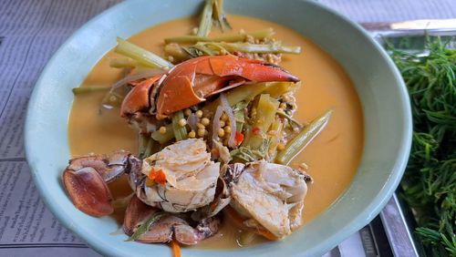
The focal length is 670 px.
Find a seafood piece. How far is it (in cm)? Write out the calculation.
Location: (197, 83)
Edges: (122, 103), (279, 66)
Size in pixels = sqrt((279 - 122)^2 + (103 - 66)^2) = 161 px
Actual size: about 9.2 cm
Depth = focal length * actual size / size in pixels = 670 * 9.2 / 161 = 38.3 cm
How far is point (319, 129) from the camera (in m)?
0.403
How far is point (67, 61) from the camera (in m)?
0.421
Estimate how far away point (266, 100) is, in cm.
38.7
